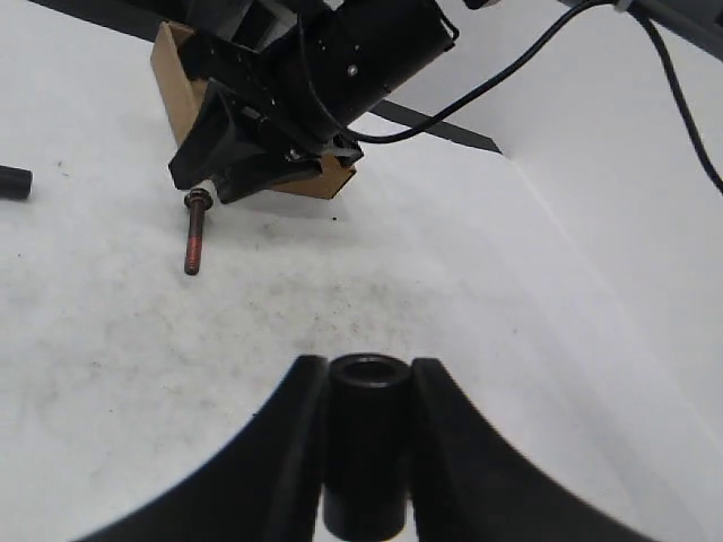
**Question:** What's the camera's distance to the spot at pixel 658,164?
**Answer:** 750 mm

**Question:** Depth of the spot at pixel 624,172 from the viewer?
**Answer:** 784 mm

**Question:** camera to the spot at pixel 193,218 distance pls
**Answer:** 398 mm

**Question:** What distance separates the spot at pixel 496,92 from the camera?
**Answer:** 950 mm

